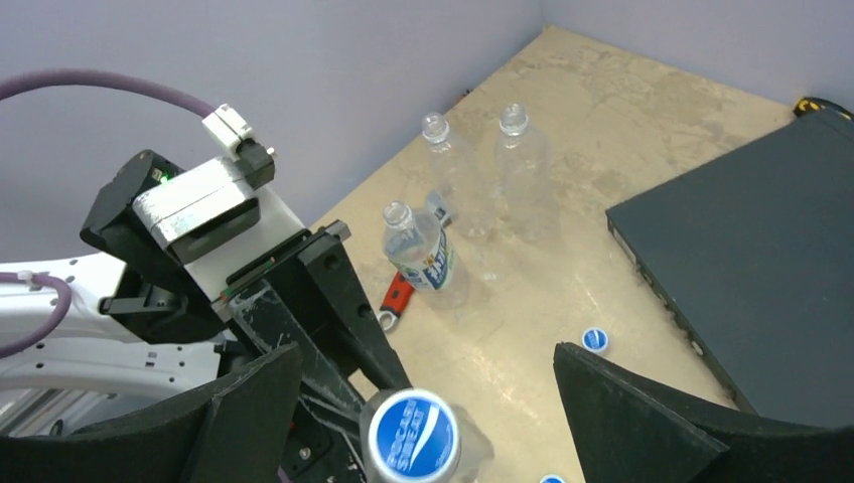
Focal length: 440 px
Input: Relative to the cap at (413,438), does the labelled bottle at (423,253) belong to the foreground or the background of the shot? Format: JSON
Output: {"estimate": "the background"}
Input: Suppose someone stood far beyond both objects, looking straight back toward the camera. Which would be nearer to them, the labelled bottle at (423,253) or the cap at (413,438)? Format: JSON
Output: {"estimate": "the labelled bottle"}
